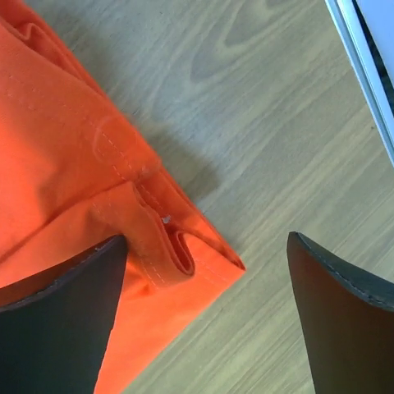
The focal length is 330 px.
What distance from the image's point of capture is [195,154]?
0.171 meters

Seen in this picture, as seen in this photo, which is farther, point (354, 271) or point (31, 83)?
point (31, 83)

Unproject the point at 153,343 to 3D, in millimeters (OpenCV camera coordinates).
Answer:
(-26, 86, 191)

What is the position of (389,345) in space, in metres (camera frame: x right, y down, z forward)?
(0.037, 0.029, 0.060)

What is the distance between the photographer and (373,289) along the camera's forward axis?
0.258 feet

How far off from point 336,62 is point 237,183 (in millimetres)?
90

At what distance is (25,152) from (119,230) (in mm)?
51

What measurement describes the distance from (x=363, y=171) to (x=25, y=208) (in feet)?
0.694

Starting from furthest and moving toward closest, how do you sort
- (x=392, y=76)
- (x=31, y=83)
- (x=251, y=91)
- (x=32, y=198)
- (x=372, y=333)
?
(x=392, y=76)
(x=251, y=91)
(x=32, y=198)
(x=31, y=83)
(x=372, y=333)

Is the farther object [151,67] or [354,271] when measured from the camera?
[151,67]

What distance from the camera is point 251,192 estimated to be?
0.194m

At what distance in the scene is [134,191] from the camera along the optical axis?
6.05 inches

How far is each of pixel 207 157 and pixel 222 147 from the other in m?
0.010

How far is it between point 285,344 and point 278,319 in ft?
0.111

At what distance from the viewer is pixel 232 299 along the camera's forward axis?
0.730 ft

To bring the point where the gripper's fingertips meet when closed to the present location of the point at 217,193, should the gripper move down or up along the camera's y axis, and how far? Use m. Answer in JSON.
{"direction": "up", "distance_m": 0.022}

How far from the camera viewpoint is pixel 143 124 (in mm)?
155

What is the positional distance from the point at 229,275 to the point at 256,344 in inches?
3.79

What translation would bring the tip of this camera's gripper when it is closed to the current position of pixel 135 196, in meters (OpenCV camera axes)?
(-0.032, -0.020, 0.004)

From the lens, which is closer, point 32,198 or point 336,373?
point 336,373

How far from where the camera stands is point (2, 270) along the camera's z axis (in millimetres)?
151

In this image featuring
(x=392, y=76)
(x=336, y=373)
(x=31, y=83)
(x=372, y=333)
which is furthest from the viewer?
(x=392, y=76)

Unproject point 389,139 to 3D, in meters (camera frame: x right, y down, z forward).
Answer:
(0.138, -0.042, 0.224)

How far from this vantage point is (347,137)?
0.207 metres

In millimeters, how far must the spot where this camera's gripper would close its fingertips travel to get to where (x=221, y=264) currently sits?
43

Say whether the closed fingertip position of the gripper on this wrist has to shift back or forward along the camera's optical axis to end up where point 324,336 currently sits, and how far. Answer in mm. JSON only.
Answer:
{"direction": "back", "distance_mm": 51}

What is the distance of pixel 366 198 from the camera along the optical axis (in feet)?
0.778
